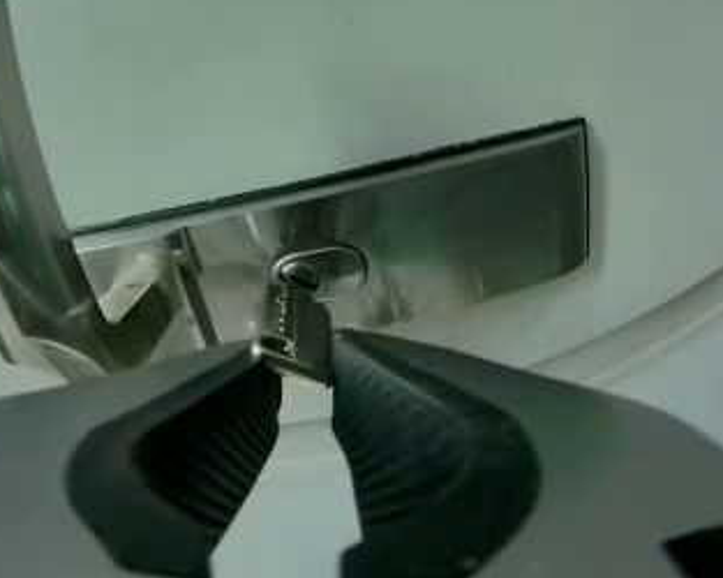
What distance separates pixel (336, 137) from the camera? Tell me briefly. 5.4 inches or so.
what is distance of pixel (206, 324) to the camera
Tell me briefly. 6.6 inches, roughly.
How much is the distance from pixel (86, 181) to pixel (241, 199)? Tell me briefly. Somewhere around 3.0 inches.
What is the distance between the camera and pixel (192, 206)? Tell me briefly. About 5.6 inches from the camera.
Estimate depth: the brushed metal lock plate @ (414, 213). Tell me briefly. 6.1 inches from the camera.
